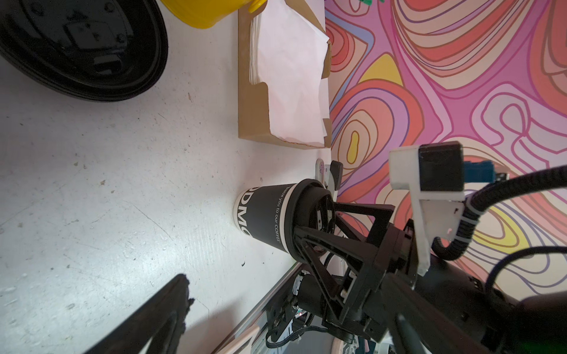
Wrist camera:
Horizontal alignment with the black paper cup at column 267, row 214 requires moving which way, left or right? Left.
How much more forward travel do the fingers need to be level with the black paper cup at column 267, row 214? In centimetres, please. 13 centimetres.
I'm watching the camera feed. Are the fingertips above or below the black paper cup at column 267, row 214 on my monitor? Below.
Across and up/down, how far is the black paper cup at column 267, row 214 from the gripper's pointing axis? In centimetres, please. 2 centimetres left, 6 centimetres down.
